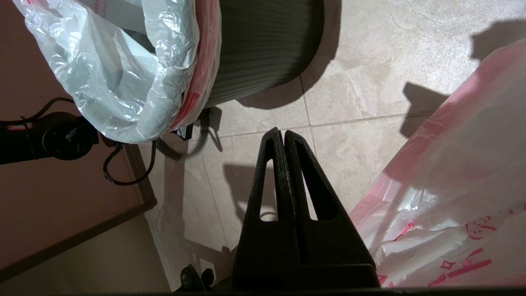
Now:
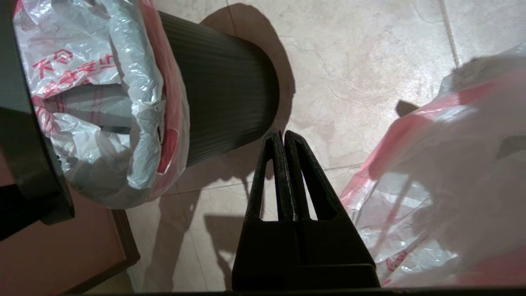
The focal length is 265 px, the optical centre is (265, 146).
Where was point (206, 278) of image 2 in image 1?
[224, 226]
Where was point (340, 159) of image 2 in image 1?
[392, 106]
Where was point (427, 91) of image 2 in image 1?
out of view
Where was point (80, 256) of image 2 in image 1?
[98, 198]
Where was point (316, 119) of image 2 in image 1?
[367, 57]
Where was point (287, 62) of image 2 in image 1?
out of view
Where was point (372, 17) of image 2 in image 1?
out of view
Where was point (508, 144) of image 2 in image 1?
out of view
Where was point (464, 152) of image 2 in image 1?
out of view
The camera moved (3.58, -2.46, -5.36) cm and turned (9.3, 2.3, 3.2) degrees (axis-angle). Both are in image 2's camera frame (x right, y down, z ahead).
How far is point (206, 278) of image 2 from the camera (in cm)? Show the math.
In image 1: (224, 226)
Lens distortion: small
With the camera's turn undone = (224, 226) rotated by (-9.3, -2.3, -3.2) degrees = (216, 279)
Parallax in x = 216 − 206 = 10 px
Pixels from centre = 216 − 265 = -49 px
Depth = (focal length × move right − pixels from centre × move ahead) / parallax = (265 × 3.58 − (-49) × (-5.36)) / 10 = (948.7 − 262.64) / 10 = 686.06 / 10 = 68.6 cm
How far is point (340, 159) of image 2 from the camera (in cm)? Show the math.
In image 1: (392, 106)
Lens distortion: small
With the camera's turn undone = (392, 106) rotated by (-9.3, -2.3, -3.2) degrees = (376, 143)
Parallax in x = 376 − 340 = 36 px
Pixels from centre = 376 − 265 = 111 px
Depth = (focal length × move right − pixels from centre × move ahead) / parallax = (265 × 3.58 − 111 × (-5.36)) / 36 = (948.7 − (-594.96)) / 36 = 1543.66 / 36 = 42.9 cm
